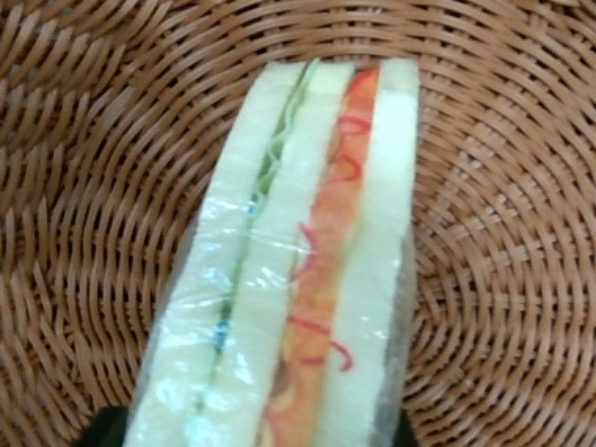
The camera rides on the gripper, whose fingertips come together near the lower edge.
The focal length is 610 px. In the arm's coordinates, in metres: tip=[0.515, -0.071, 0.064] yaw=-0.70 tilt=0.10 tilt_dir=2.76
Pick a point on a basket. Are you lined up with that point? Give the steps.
Basket: at (592, 8)
Where the gripper would land: (257, 431)
Gap right in the image ≈ 0.094 m
Gap up in the image ≈ 0.113 m
Image right, in the arm's axes = (cos(yaw), sin(yaw)) = (cos(-0.70), sin(-0.70)) = (0.765, -0.644)
Image up, in the arm's axes = (-sin(yaw), cos(yaw)) = (0.644, 0.765)
Move = gap right × image right + gap up × image up = 0.094 × (0.765, -0.644) + 0.113 × (0.644, 0.765) = (0.145, 0.026) m
Goal = tip + move = (0.515, -0.071) + (0.145, 0.026) = (0.660, -0.045) m
Length of the move = √(0.145² + 0.026²) = 0.147 m
Lined up (within 0.02 m)? 0.147 ≥ 0.02, so no
